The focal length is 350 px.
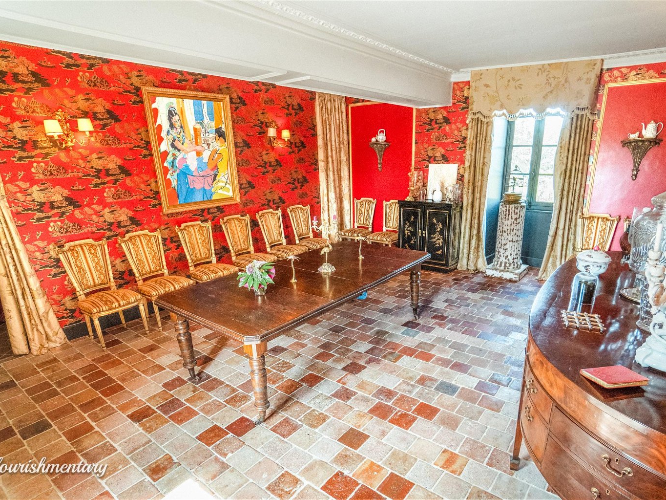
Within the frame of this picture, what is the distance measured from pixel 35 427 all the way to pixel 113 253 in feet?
7.08

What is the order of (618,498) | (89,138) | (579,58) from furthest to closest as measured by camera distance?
1. (579,58)
2. (89,138)
3. (618,498)

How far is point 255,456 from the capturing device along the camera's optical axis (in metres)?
2.41

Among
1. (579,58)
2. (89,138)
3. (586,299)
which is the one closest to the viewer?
(586,299)

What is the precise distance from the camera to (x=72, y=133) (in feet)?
12.7

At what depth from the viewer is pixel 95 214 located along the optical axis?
13.7ft

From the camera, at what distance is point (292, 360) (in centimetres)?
359

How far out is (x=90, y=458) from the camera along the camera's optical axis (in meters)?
2.41

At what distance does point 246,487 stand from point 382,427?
1.03 metres

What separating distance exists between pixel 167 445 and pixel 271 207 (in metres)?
4.21

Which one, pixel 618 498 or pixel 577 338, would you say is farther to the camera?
pixel 577 338

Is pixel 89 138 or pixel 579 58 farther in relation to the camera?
pixel 579 58

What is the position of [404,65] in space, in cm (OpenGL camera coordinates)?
(94, 243, -468)

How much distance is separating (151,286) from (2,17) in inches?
115

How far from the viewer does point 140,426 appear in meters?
2.69

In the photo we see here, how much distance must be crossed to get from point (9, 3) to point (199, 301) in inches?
87.7

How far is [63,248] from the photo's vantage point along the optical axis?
391cm

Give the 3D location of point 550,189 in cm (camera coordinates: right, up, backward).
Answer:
(360, 100, -592)

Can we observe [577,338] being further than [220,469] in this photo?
No

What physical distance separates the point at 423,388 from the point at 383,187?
4731mm

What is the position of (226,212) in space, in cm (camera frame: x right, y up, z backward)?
(-166, 58, -543)

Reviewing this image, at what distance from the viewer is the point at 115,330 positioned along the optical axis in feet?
14.1

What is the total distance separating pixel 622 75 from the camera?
4702 mm
